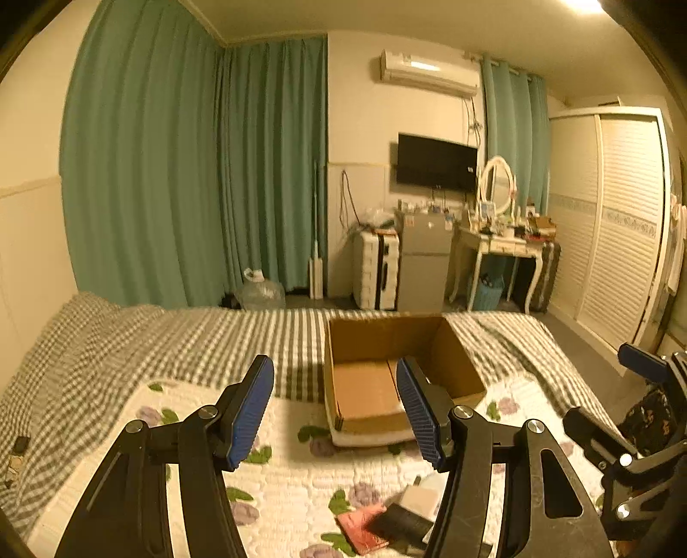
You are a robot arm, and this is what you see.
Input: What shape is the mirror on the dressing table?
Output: The mirror is oval.
Input: Checking: how far is the spot at pixel (x=261, y=168) from the white suitcase near (x=373, y=270)?
Output: about 4.1 feet
Input: Tell me the distance from the viewpoint to the open cardboard box near (x=454, y=365).
Output: about 1.3 feet
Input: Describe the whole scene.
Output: This is a bedroom seen from above a bed, with black gripper fingers in the foreground and an open cardboard box on the bedding. Long teal curtains hang at the back, near a white suitcase, a small grey fridge and a white dressing table. A television and an air conditioner are mounted on the wall, and a white wardrobe with sliding doors stands on the right.
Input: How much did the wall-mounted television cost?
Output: Can't tell from the photo.
